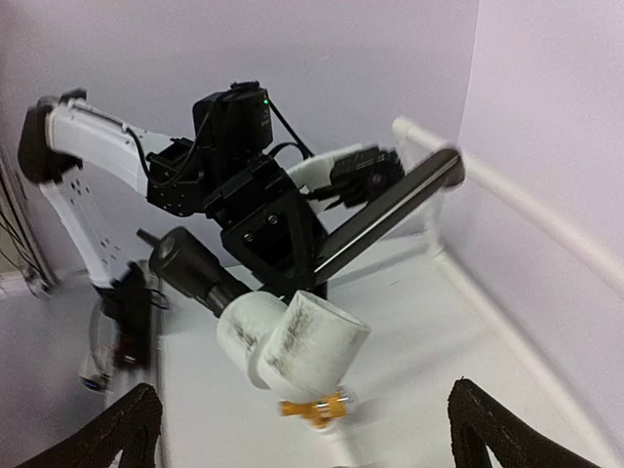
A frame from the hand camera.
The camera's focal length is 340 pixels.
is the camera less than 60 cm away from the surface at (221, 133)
yep

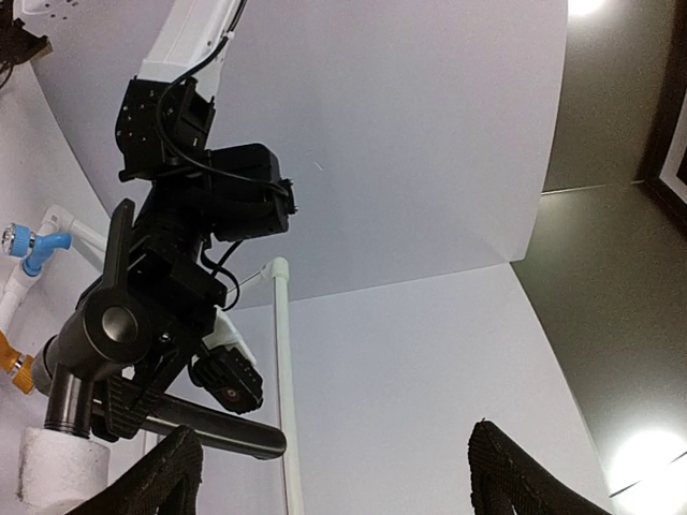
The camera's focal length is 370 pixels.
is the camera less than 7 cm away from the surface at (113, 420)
nope

